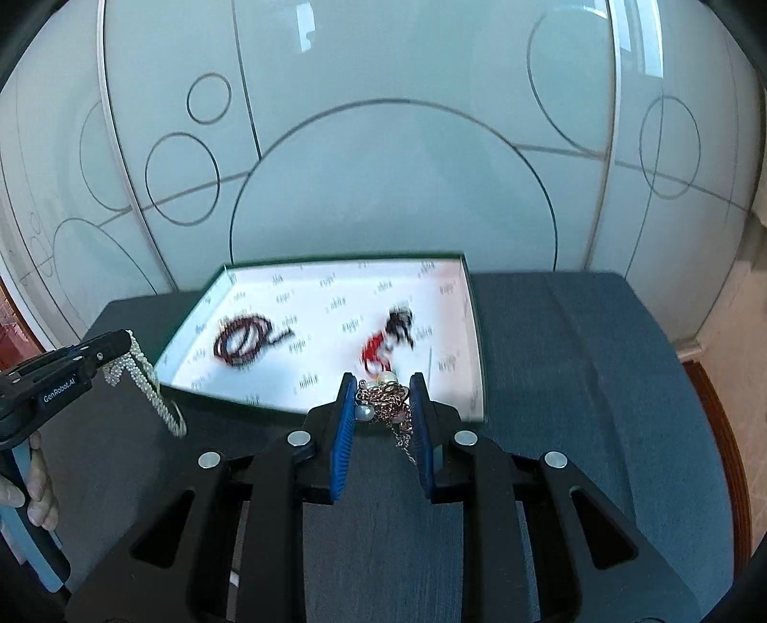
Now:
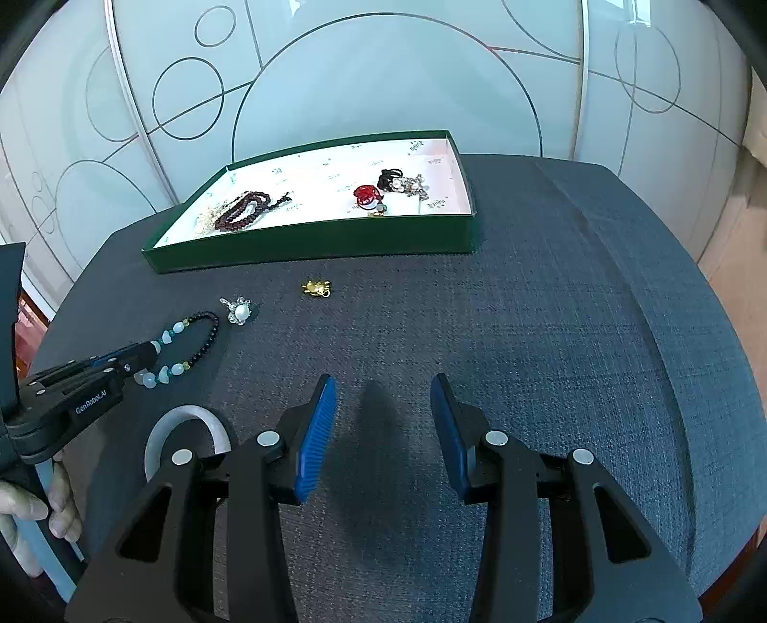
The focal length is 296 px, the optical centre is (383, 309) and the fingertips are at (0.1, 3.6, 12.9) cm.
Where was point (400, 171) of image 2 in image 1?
[410, 313]
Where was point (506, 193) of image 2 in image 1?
[519, 340]
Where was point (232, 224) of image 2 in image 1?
[234, 357]
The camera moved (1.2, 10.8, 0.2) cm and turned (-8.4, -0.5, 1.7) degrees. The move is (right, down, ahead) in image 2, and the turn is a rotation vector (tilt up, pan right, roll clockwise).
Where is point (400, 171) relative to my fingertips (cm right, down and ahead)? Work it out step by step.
Same point in image 1: (410, 313)
Lens distortion: too large to triangulate
Depth ~ 29.4 cm
Right of the camera ~ 1.8 cm
Down from the camera ~ -14.9 cm
From the fingertips = (right, down, depth) - fingertips = (1.8, -14.9, 29.4) - (0.1, 3.6, 12.9) = (1.7, -18.5, 16.5) cm
Is that point where the fingertips would close? no
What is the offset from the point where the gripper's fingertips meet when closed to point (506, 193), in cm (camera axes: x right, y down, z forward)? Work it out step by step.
Same point in image 1: (519, 340)
Lens distortion: too large to triangulate
Depth ~ 26.9 cm
Right of the camera ~ 12.6 cm
Down from the camera ~ -12.0 cm
From the fingertips = (right, down, depth) - fingertips = (12.6, -12.0, 26.9) - (0.1, 3.6, 12.9) = (12.5, -15.6, 14.0) cm
Is that point where the fingertips would close? no
